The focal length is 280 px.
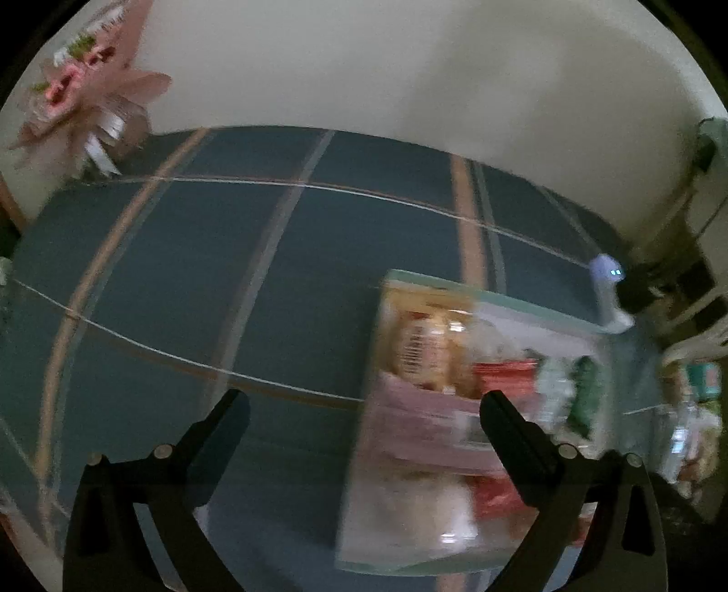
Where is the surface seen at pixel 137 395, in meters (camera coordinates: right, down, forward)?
(-0.197, 0.073, 0.177)

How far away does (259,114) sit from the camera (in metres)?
0.353

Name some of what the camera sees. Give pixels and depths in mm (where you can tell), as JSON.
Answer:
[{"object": "pink bouquet", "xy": [86, 91]}, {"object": "tray", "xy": [523, 305], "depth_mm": 234}]

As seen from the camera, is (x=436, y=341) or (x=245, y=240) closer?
(x=436, y=341)

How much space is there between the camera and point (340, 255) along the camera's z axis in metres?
0.263

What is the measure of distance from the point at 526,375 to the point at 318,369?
0.165 meters

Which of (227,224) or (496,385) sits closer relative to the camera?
(496,385)

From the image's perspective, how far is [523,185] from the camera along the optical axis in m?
0.383

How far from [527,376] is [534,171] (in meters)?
0.391

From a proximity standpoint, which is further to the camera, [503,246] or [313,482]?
[503,246]

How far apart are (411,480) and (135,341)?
260mm

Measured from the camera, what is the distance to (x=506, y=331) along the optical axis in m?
0.246

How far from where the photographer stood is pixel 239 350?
0.211 meters

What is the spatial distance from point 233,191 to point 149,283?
146 mm

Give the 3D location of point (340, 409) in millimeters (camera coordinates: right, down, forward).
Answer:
(-17, 73, 202)

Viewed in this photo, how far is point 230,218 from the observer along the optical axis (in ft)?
0.888

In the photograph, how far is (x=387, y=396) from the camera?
148mm

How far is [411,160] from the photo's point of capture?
14.00 inches
